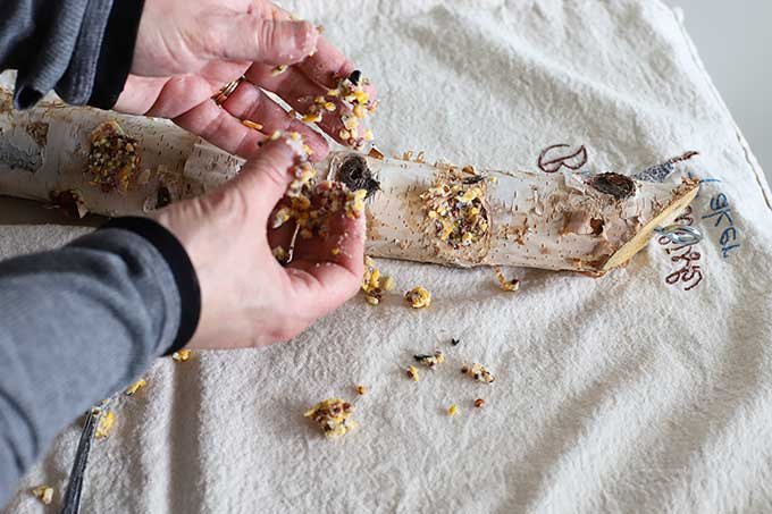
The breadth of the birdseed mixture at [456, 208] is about 3.6 cm.
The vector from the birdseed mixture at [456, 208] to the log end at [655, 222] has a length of 12.3 cm.
